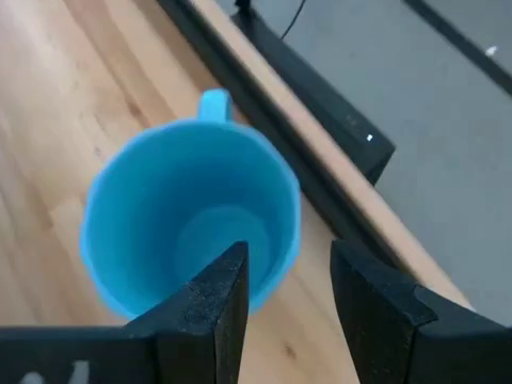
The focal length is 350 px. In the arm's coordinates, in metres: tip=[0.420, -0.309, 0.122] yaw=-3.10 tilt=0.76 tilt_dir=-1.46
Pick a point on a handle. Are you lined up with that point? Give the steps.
Handle: at (214, 102)
Spot straight below the gripper: (294, 268)
Error right in the image ≈ -0.036 m
Error up in the image ≈ 0.086 m
Image right, in the arm's axes = (cos(yaw), sin(yaw)) = (cos(-3.10), sin(-3.10)) = (-0.999, -0.042)
Image up, in the arm's axes = (-sin(yaw), cos(yaw)) = (0.042, -0.999)
Move = error right × image right + error up × image up = -0.036 × (-0.999, -0.042) + 0.086 × (0.042, -0.999) = (0.040, -0.084) m
New position = tip + move = (0.420, -0.309) + (0.040, -0.084) = (0.460, -0.393) m
Length of the move = √(0.040² + (-0.084)²) = 0.093 m
Lined up (within 0.02 m)? 0.093 ≥ 0.02, so no
